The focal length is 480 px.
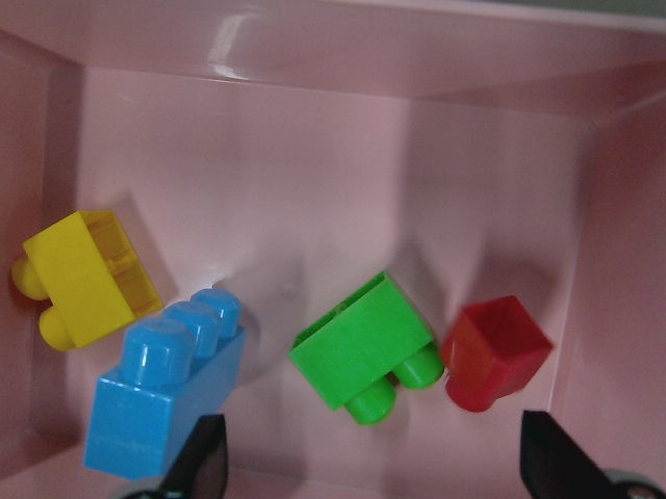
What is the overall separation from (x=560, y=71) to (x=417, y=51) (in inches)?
2.27

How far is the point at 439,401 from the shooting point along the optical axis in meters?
0.27

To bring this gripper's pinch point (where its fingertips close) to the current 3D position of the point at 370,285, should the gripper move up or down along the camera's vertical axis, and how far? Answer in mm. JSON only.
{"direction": "up", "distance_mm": 38}

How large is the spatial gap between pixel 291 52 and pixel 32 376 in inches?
9.59

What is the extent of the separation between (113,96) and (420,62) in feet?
0.57

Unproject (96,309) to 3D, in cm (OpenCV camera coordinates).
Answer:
(-12.4, 3.1, 25.1)

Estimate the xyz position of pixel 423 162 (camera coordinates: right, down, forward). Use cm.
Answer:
(4.7, -4.7, 26.0)

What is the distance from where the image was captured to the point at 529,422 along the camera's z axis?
138mm

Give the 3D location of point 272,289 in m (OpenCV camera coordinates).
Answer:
(-0.036, 0.023, 0.273)

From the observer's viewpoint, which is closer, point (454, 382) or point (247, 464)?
point (454, 382)

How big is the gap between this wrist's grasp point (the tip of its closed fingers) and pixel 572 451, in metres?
0.06

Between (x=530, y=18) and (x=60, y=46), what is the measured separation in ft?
0.72

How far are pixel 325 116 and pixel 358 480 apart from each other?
8.15 inches

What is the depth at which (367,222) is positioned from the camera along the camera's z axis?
26.5 cm

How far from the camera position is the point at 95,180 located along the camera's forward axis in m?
0.28

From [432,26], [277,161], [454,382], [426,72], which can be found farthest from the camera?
[277,161]

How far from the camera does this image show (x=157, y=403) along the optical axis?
0.592 ft

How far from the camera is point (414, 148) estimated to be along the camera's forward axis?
0.26 meters

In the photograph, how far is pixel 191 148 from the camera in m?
0.27

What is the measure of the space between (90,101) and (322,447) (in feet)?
0.78

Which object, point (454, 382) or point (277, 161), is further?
point (277, 161)

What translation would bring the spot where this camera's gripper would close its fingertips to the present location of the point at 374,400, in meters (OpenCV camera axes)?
(0.008, 0.019, 0.083)

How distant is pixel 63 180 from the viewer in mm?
278

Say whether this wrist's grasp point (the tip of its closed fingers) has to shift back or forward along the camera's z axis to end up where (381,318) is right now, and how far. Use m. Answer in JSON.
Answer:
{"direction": "forward", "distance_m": 0.075}

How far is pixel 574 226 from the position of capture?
257mm

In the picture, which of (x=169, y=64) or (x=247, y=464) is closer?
(x=169, y=64)

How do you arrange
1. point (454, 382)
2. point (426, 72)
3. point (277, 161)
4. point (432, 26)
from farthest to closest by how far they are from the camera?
point (277, 161) → point (454, 382) → point (426, 72) → point (432, 26)
